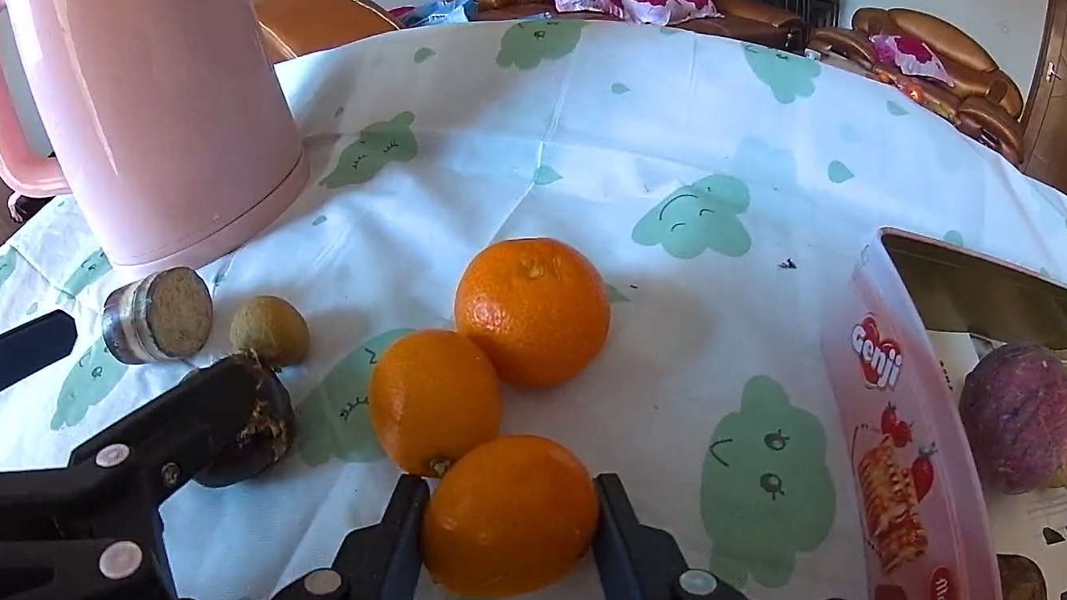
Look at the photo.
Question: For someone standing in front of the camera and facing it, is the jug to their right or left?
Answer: right

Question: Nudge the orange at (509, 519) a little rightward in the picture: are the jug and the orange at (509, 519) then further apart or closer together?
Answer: further apart

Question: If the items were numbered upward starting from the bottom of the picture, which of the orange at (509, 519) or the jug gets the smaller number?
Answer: the orange

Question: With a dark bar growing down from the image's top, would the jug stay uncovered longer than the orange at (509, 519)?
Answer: no

